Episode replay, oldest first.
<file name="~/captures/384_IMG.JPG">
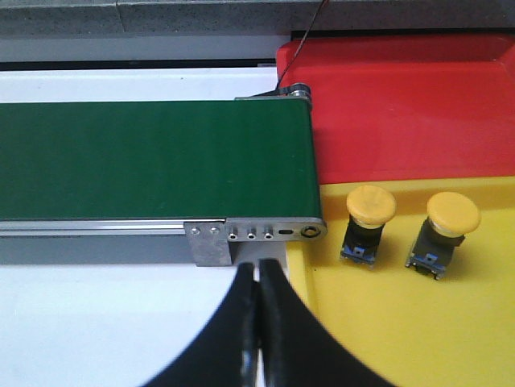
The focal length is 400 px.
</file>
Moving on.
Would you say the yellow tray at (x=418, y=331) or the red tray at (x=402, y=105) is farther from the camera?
The red tray

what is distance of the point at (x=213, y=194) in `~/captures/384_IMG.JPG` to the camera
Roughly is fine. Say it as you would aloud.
Thirteen inches

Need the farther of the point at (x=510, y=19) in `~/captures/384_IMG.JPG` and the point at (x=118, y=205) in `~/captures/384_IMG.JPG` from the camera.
The point at (x=510, y=19) in `~/captures/384_IMG.JPG`

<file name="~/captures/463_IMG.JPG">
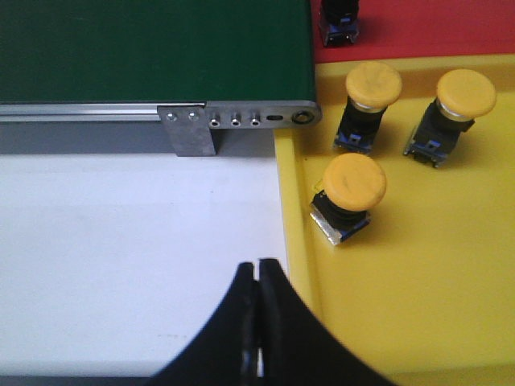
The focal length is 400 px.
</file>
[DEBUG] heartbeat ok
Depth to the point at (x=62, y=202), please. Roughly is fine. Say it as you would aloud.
Thirteen inches

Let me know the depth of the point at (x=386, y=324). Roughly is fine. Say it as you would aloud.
Eleven inches

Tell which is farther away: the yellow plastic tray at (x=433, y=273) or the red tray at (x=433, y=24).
The red tray

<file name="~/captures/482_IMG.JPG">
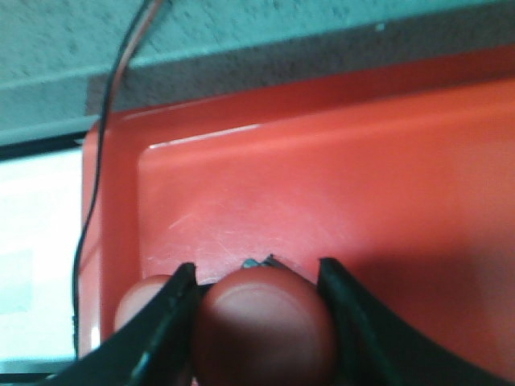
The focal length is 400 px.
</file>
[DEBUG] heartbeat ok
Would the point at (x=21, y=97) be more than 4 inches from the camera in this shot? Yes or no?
Yes

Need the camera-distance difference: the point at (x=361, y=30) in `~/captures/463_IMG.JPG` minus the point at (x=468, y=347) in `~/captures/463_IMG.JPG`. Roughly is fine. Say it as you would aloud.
Five inches

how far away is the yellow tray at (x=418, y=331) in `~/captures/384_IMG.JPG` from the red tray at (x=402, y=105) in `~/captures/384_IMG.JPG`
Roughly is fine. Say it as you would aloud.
Eleven inches

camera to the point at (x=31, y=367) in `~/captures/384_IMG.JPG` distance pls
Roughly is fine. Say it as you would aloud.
Twelve inches

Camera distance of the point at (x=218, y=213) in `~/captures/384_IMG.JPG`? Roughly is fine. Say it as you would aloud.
Twelve inches

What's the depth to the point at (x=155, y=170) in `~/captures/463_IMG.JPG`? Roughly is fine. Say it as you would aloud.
Thirteen inches

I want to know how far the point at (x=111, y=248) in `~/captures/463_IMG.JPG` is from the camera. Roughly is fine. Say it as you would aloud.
Twelve inches

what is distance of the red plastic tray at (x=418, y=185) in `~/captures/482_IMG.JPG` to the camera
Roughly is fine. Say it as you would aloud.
Nine inches

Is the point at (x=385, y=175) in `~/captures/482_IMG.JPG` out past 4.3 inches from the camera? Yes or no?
Yes

